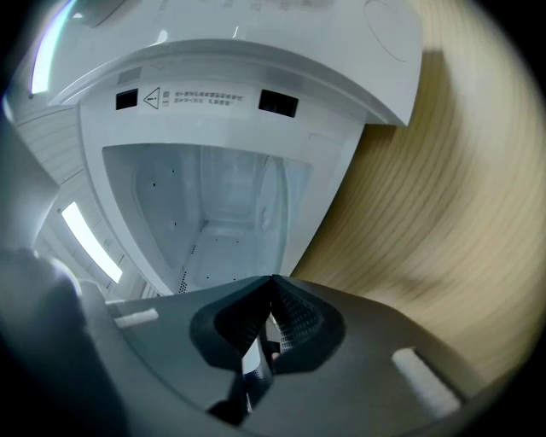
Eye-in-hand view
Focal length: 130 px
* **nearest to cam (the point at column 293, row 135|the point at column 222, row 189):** The point at column 293, row 135.
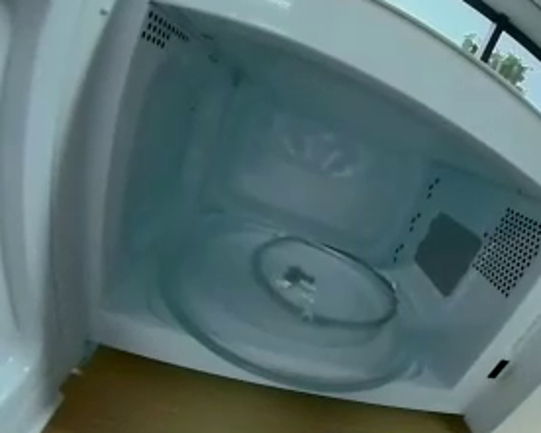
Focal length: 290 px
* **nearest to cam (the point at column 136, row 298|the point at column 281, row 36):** The point at column 281, row 36.
